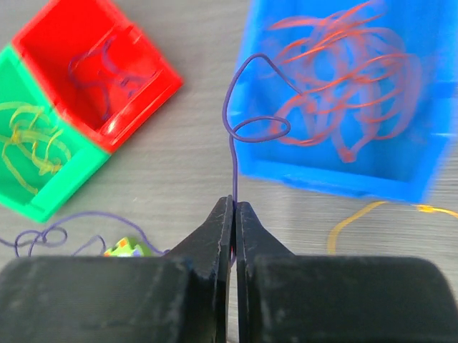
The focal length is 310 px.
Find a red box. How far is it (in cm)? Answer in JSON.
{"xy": [106, 87], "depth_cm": 41.4}
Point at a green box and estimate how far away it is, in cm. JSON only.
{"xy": [5, 83], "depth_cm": 39.1}
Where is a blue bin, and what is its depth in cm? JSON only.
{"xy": [393, 169], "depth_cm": 28.3}
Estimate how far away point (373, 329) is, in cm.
3.0
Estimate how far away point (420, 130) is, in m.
0.227
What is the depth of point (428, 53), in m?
0.234
